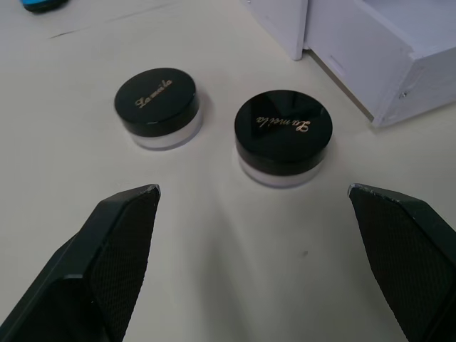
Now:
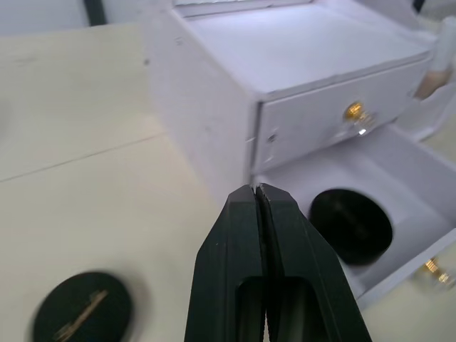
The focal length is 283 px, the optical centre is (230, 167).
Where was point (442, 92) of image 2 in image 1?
out of view
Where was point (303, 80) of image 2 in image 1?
out of view
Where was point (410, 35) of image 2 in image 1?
out of view
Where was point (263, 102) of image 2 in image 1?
out of view
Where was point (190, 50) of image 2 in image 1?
out of view
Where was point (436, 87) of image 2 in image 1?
out of view
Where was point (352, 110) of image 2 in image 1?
out of view
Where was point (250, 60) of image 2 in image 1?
out of view
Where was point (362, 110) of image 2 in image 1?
out of view
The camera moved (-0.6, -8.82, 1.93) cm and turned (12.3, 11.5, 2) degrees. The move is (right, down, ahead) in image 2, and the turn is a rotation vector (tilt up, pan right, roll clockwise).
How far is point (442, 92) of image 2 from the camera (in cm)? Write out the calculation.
Same point in image 1: out of view, so can't triangulate
Estimated depth: about 27.5 cm
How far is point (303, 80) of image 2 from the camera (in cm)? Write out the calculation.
Same point in image 1: out of view, so can't triangulate
Estimated depth: about 15.0 cm
